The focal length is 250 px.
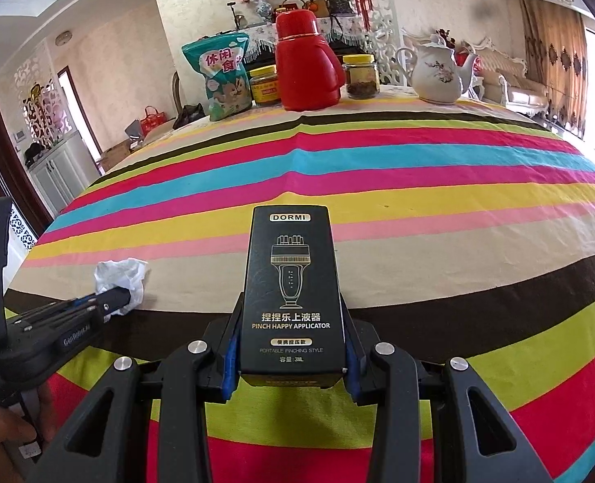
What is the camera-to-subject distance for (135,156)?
0.556m

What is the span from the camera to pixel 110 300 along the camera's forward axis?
153 millimetres

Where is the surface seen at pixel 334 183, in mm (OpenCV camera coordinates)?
(39, -61, 261)

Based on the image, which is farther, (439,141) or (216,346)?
(439,141)

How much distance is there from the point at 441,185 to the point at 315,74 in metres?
0.374

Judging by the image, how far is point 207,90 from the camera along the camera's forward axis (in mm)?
531

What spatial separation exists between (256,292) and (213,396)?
46mm

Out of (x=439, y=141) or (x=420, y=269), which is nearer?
(x=420, y=269)

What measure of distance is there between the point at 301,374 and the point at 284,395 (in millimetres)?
59

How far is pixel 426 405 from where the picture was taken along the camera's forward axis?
0.097 meters

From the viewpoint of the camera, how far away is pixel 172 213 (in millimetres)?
281

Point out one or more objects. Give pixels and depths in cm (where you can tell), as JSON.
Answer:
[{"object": "tissue", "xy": [122, 275], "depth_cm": 17.7}, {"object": "black DORMI applicator box", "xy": [294, 292], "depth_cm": 10.0}, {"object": "red thermos", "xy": [308, 59], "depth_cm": 42.0}, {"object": "snack bag", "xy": [222, 79], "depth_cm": 50.7}, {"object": "sofa", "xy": [513, 79]}, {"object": "yellow-lidded jar", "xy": [265, 85], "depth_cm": 53.5}]

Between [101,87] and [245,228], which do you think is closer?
[245,228]

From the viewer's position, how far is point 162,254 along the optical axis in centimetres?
22.9

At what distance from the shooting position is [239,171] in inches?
12.76

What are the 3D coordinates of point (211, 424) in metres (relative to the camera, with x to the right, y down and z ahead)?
(-0.048, 0.105, 0.110)

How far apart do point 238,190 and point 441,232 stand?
8.64 inches

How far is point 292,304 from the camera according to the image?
9.6 cm
